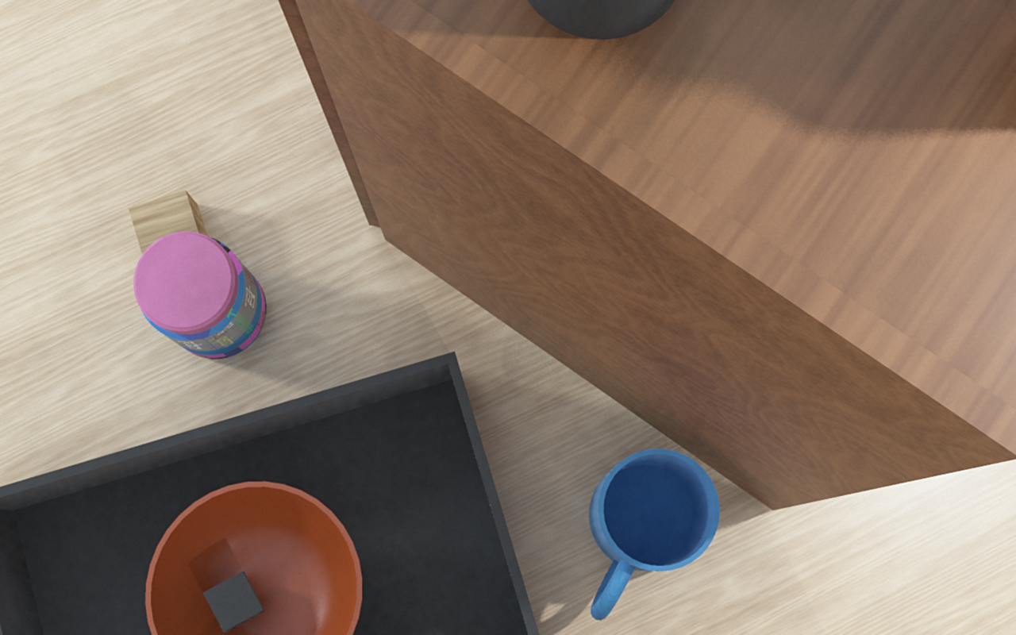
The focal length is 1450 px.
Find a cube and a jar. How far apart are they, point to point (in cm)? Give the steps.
Cube: pixel (233, 602), depth ~ 84.2 cm
Jar: pixel (199, 294), depth ~ 83.2 cm
Difference across the image ~ 17.9 cm
Depth difference = 84.2 - 83.2 = 1.0 cm
Distance = sqrt(difference across the image**2 + depth difference**2) = sqrt(17.9**2 + 1.0**2) = 17.9 cm
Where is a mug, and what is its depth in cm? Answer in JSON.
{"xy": [650, 518], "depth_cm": 90.9}
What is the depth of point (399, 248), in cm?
93.5
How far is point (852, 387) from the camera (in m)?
0.53
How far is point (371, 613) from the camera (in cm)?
90.0
